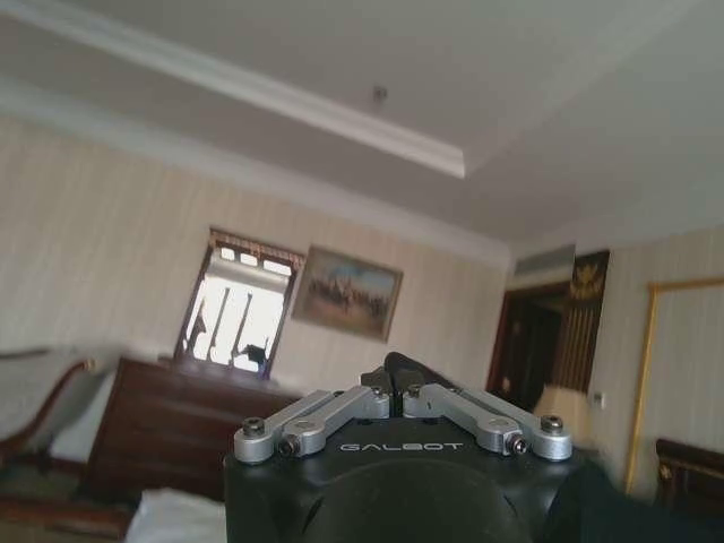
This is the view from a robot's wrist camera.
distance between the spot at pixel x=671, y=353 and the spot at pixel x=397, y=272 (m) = 1.91
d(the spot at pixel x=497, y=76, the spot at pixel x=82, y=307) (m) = 2.88
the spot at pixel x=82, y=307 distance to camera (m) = 2.97
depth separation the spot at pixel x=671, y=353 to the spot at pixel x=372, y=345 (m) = 1.31
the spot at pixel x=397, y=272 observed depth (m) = 3.55
